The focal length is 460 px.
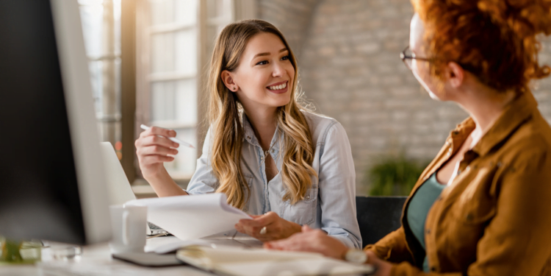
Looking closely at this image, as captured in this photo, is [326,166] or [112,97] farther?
[112,97]

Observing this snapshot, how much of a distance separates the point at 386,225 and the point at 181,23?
2.82 metres

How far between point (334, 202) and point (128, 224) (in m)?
0.70

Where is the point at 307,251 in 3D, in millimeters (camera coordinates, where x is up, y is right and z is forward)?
(-183, 52, 739)

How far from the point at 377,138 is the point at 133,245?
11.6ft

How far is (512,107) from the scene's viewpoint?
0.79 m

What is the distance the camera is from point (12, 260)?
800 mm

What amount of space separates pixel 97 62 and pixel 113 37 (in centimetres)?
23

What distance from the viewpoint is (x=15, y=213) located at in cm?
56

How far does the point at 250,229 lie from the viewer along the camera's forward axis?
1.02 metres

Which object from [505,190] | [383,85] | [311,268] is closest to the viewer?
[311,268]

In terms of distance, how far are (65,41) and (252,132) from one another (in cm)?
126

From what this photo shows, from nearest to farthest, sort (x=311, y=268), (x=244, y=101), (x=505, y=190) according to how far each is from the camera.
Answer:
(x=311, y=268) < (x=505, y=190) < (x=244, y=101)

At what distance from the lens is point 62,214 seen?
0.52 m

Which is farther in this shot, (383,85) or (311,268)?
(383,85)

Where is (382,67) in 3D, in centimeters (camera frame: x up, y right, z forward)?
(65, 99, 422)

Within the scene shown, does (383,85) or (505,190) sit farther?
(383,85)

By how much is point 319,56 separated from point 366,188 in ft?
4.46

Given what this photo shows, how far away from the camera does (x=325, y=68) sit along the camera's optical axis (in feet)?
14.6

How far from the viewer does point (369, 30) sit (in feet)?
14.0

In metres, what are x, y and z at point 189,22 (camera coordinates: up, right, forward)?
(0.92, -0.69, 3.66)

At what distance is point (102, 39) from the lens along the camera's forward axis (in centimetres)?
352

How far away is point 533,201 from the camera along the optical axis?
688 mm
